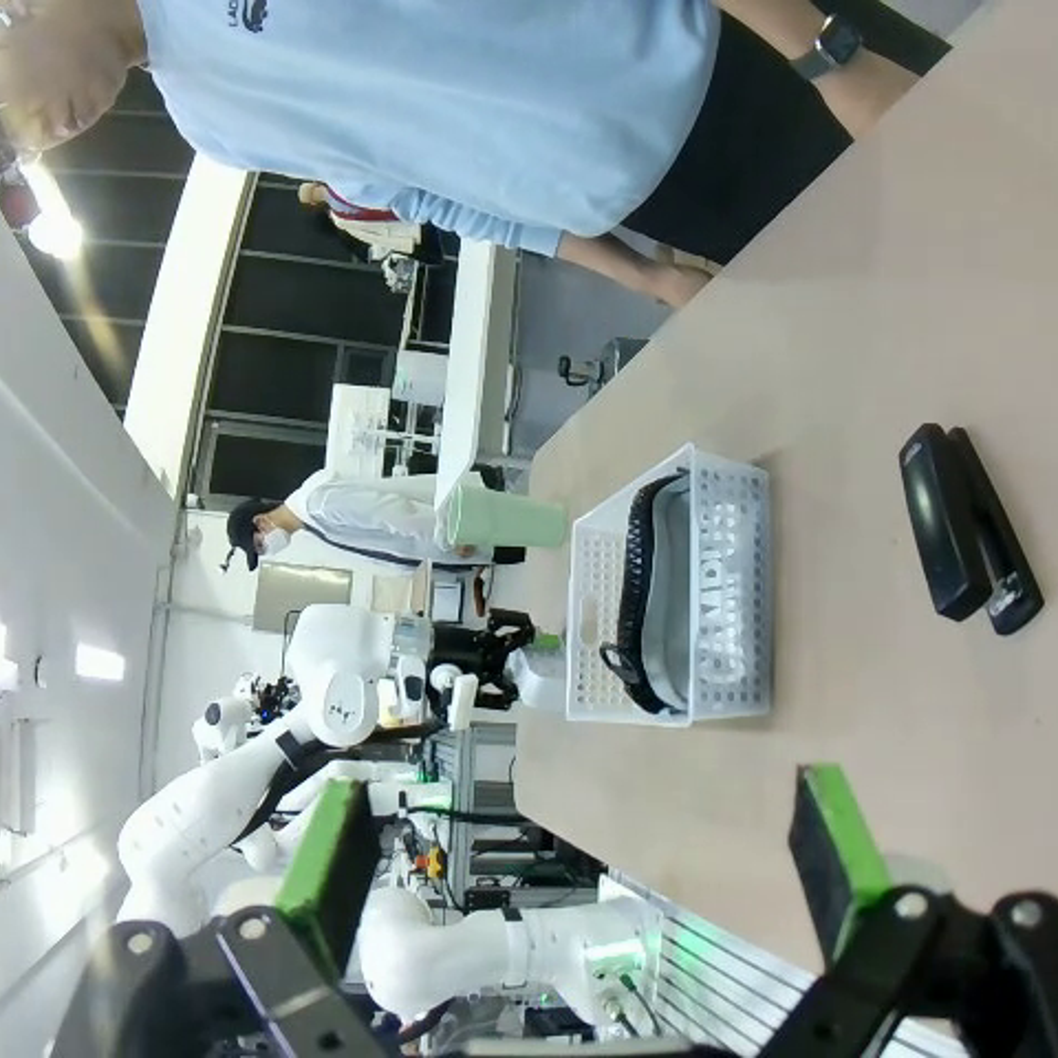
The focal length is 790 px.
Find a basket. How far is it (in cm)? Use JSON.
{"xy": [732, 616], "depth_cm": 58.2}
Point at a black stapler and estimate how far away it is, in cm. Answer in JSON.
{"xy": [973, 560], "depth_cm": 34.5}
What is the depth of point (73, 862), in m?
3.08
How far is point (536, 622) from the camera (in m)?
1.22
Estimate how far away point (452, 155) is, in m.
0.69
